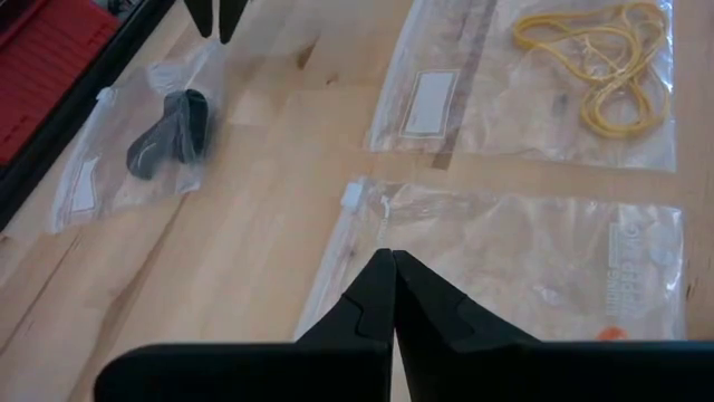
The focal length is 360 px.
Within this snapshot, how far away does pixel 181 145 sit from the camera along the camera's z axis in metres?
0.27

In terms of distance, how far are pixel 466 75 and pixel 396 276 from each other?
0.18 meters

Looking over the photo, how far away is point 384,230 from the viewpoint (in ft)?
0.65

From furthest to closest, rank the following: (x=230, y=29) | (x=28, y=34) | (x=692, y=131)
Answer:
(x=28, y=34), (x=230, y=29), (x=692, y=131)

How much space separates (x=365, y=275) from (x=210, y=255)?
0.17 meters

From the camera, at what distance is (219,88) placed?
304 millimetres

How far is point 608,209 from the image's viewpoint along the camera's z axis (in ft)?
0.54

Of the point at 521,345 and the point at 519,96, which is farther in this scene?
the point at 519,96

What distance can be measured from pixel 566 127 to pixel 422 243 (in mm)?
99

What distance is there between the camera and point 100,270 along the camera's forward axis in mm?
250

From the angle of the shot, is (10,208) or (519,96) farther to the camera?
(10,208)

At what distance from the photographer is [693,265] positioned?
0.479 feet

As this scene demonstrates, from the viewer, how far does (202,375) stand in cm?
3.5

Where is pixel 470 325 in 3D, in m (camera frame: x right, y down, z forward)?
(0.019, 0.021, 0.062)

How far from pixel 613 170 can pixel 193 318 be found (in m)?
0.24

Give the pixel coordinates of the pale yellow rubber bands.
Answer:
(604, 56)

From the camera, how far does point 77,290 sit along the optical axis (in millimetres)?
248

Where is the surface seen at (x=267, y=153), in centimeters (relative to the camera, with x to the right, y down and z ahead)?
(-6.5, -3.6, 25.1)
